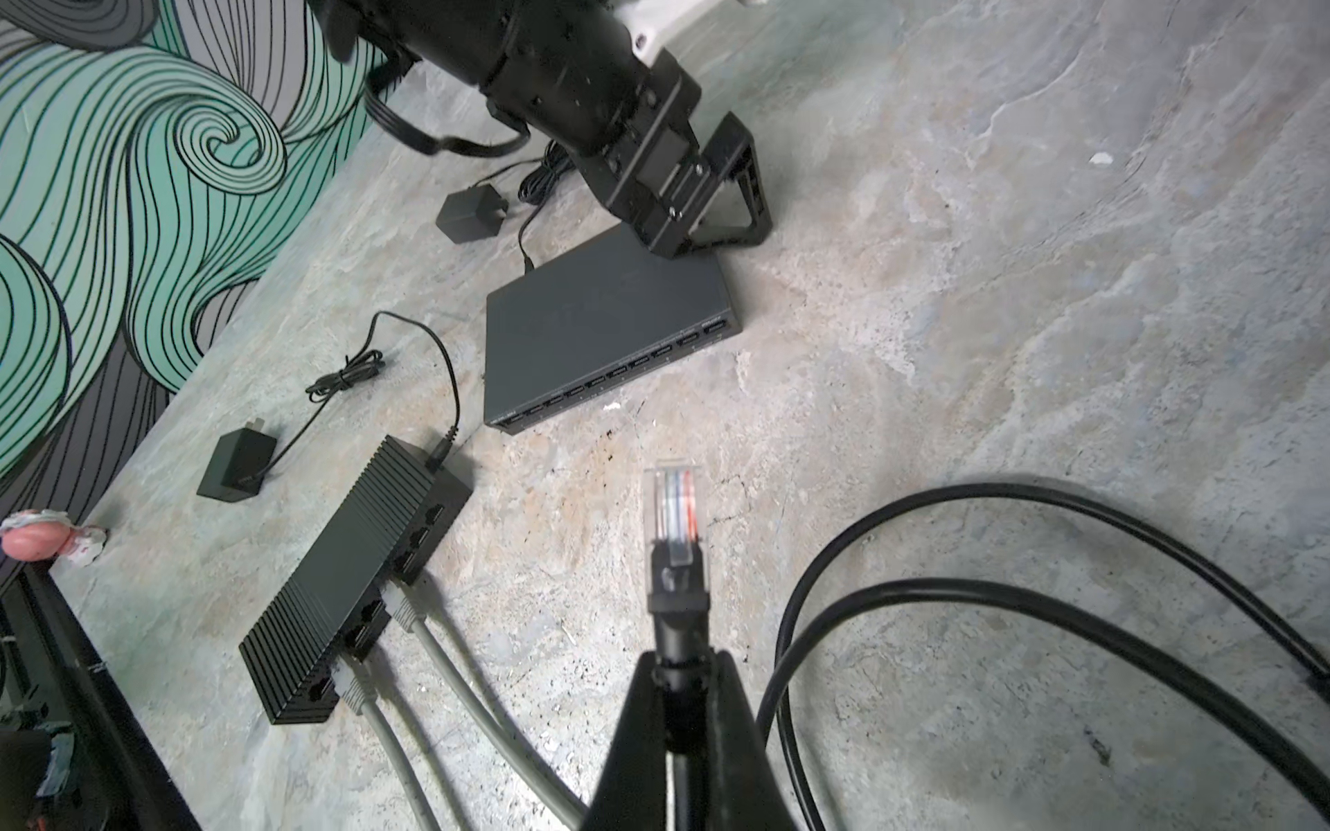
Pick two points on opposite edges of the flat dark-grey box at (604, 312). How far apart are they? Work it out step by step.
Actual size ≈ 16.0 cm
Edge pixels: (485, 366), (718, 261)
Size in pixels = √((718 − 485)² + (366 − 261)²) = 256 px
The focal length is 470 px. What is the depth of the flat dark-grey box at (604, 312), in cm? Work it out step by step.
Depth = focal length × actual size ÷ size in pixels = 470 × 16.0 ÷ 256 = 29.4 cm
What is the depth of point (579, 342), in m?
0.276
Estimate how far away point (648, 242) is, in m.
0.238
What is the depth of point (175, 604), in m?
0.366
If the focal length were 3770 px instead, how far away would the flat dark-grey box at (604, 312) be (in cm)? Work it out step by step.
Depth = focal length × actual size ÷ size in pixels = 3770 × 16.0 ÷ 256 = 235.6 cm
